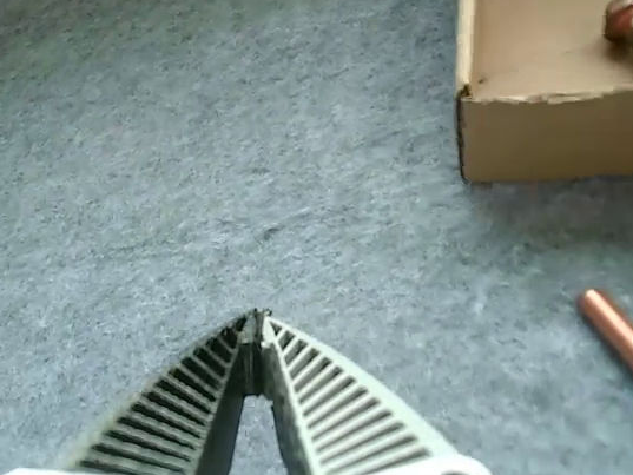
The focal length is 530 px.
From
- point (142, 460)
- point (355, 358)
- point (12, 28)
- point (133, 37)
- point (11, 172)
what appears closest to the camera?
point (142, 460)

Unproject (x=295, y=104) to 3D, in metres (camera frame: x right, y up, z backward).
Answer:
(-0.010, 0.064, -0.257)

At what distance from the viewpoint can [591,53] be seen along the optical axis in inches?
8.54

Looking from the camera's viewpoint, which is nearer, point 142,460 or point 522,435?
point 142,460

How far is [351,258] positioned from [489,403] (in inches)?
2.77

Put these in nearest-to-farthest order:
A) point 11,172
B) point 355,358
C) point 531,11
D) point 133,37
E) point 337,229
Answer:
point 355,358, point 337,229, point 531,11, point 11,172, point 133,37

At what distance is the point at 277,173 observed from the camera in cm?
23.9

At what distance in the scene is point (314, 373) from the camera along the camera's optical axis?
0.108m

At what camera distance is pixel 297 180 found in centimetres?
23.3

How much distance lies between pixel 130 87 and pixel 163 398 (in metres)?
0.252

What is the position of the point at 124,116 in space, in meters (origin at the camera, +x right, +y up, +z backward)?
(-0.107, 0.068, -0.294)

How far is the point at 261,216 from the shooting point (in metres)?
0.230

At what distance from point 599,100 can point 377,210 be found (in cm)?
8.5

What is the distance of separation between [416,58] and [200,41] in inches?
5.10

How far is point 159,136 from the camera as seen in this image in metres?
0.276

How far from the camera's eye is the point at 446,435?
0.550 ft

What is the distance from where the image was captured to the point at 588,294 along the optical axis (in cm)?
16.9

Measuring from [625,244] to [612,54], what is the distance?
0.083 m

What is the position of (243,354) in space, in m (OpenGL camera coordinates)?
(-0.017, -0.026, -0.120)

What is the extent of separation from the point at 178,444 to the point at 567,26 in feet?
0.737

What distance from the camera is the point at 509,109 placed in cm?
16.3

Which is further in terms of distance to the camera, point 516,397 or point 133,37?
point 133,37

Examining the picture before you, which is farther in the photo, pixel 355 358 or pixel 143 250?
pixel 143 250
